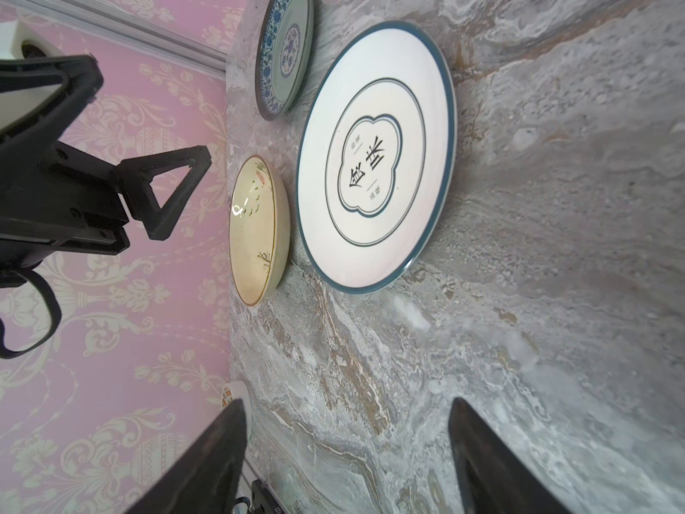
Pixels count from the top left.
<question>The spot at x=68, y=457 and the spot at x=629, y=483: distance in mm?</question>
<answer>697 mm</answer>
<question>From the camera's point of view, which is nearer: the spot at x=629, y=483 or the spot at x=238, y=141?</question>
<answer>the spot at x=629, y=483</answer>
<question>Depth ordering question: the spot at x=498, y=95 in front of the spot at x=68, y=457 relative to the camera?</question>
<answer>yes</answer>
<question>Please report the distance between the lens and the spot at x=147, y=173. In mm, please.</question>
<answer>243 mm</answer>
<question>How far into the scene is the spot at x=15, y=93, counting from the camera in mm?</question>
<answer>138 mm</answer>
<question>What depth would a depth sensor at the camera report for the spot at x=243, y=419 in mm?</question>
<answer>94 mm</answer>
